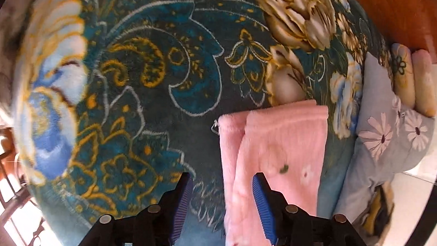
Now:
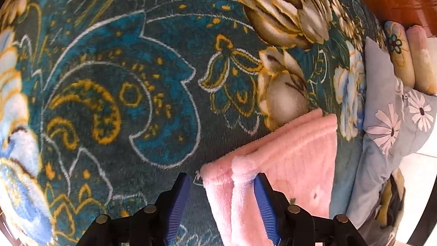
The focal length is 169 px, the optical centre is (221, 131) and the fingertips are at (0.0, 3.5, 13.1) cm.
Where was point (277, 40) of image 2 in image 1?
[285, 41]
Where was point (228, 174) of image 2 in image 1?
[239, 125]
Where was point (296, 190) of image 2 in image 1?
[289, 159]
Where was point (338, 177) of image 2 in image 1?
[328, 171]
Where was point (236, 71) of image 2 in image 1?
[252, 57]
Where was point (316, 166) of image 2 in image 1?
[307, 143]
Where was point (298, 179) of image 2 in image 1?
[292, 150]
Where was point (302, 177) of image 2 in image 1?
[295, 149]
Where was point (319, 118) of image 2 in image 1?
[313, 105]
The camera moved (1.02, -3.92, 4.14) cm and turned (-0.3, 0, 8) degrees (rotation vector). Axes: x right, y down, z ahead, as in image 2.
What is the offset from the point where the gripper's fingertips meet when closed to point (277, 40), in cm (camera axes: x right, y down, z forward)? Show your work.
Match in image 1: (285, 41)
Lens distortion: too large to triangulate
Depth by eye ≈ 15.6 cm
Right of the camera ≈ 6.0 cm
Down from the camera ≈ -9.8 cm
From the fingertips = (right, down, depth) - fingertips = (6.0, -9.8, 15.6) - (0.0, 3.5, 13.1) = (6.0, -13.3, 2.5) cm
Would closing now pinch that exact spot? no
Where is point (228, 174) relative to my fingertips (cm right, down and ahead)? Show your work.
Match in image 1: (239, 125)
Lens distortion: small
Corrected for the turn = (239, 125) rotated by (0.3, 0, -8) degrees = (238, 122)
Shift in y = 122 - 174 = -52 px
Pixels from centre = 122 - 131 = -9 px
Depth = (focal length * move down - pixels from centre * move ahead) / shift = (169 * (-3.92) - (-9) * 4.14) / (-52) = (-662.48 - (-37.26)) / (-52) = -625.22 / (-52) = 12.0 cm
Right of the camera = (x - centre x) * depth / focal length = (228 - 221) * 12.0 / 169 = 0.5 cm
Down from the camera = (y - centre y) * depth / focal length = (174 - 131) * 12.0 / 169 = 3.1 cm
From the fingertips = (right, down, depth) - fingertips = (0.5, 3.1, 12.0) - (0.0, 3.5, 13.1) = (0.5, -0.4, -1.1) cm
Would closing now pinch that exact spot? yes
